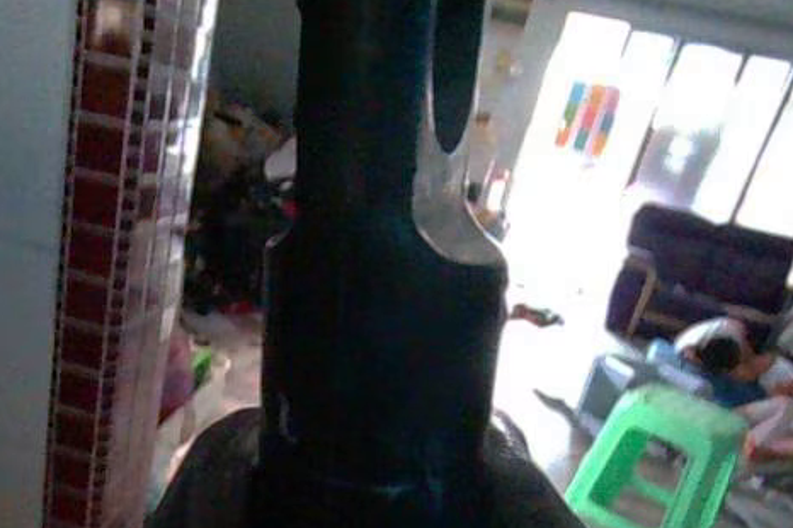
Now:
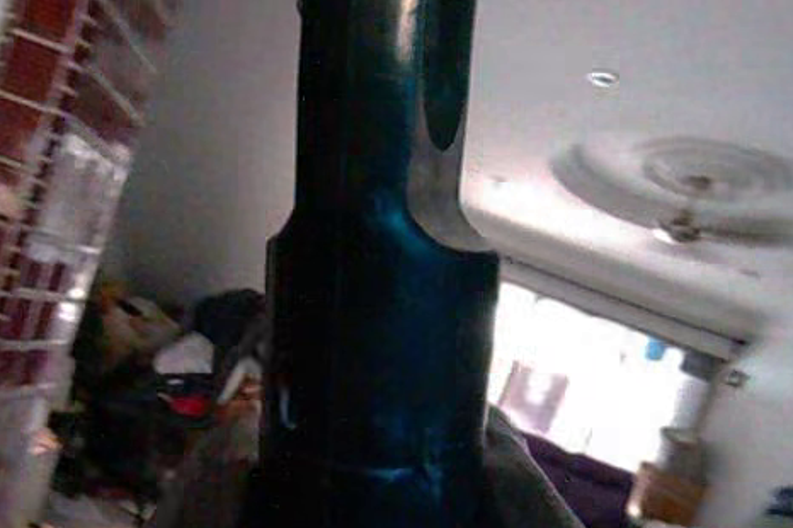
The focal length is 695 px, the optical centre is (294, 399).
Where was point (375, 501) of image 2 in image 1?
on the gripper
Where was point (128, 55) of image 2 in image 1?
out of view
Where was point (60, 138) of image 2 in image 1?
out of view
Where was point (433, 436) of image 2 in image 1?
on the gripper
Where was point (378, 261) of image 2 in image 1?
on the gripper
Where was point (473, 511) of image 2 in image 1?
on the gripper
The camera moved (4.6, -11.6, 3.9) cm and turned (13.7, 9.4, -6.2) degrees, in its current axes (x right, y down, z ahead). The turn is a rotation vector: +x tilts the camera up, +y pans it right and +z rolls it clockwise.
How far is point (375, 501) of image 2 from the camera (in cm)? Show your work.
Match in image 1: it moves with the camera, so can't triangulate
Estimated depth ≈ 6.3 cm
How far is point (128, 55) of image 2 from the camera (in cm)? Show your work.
Match in image 1: out of view, so can't triangulate
Estimated depth ≈ 62.2 cm
